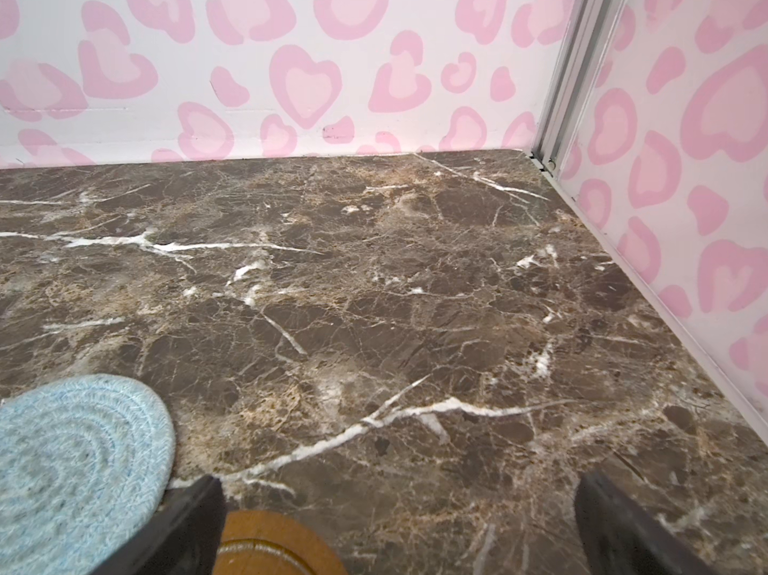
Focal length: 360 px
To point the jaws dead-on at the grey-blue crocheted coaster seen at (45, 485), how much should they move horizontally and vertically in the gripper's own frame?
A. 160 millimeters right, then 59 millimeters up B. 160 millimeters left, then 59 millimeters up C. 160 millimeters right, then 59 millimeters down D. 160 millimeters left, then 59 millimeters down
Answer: D
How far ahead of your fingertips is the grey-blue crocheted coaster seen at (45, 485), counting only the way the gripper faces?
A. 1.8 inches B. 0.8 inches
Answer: A
